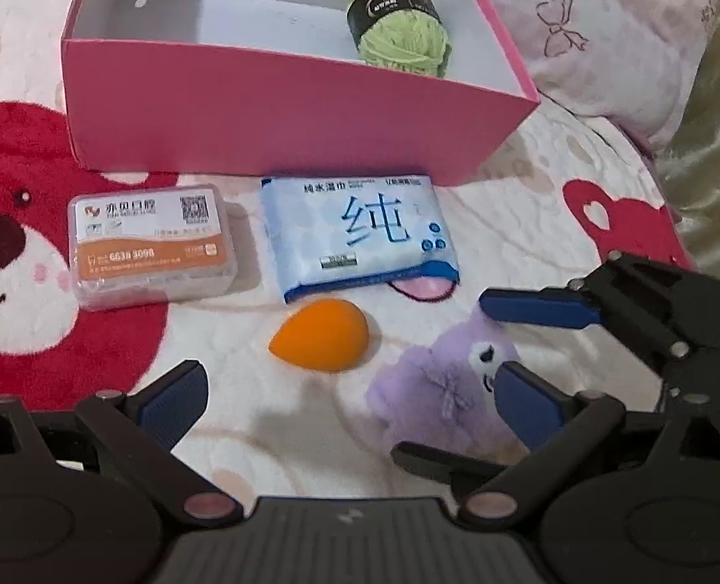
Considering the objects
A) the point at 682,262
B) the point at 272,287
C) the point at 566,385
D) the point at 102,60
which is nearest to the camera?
the point at 102,60

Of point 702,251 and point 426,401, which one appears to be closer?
point 426,401

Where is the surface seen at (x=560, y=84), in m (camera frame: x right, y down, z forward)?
(0.219, -0.220, 0.453)

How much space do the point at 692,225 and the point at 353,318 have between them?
792 mm

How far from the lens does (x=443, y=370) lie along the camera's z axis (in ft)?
0.84

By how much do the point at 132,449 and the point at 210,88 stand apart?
0.644 ft

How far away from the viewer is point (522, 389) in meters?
0.12

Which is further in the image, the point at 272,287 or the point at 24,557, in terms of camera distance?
the point at 272,287

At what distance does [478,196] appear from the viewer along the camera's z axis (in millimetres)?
367

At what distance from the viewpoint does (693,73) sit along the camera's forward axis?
1.524 ft

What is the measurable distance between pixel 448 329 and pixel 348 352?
0.07 metres

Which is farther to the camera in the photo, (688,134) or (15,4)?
(688,134)

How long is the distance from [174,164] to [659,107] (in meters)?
0.54

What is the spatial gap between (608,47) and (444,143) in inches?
11.24

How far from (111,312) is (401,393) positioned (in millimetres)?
161

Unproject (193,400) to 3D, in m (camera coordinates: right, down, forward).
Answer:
(-0.046, 0.031, 0.127)

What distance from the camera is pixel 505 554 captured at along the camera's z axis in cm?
5.2

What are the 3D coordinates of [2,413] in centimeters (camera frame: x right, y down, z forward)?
(-7.1, 2.6, 7.5)

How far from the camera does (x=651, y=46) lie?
0.42m

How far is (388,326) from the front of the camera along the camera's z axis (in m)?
0.29

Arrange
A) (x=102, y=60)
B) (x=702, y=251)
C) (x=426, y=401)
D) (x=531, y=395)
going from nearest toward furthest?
1. (x=531, y=395)
2. (x=102, y=60)
3. (x=426, y=401)
4. (x=702, y=251)

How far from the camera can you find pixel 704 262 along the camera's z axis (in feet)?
2.18

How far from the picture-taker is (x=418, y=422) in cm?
24.1
